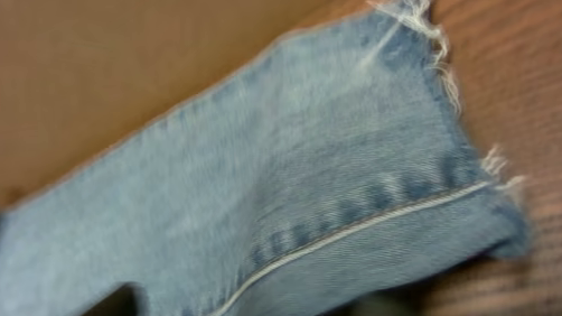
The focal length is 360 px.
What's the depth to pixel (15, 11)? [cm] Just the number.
17.6
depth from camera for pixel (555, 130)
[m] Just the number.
0.112
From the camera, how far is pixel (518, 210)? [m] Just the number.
0.108
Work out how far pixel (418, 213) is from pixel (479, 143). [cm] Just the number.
3.0
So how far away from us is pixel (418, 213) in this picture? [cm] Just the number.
11.8
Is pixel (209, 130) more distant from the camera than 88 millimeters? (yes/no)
Yes.
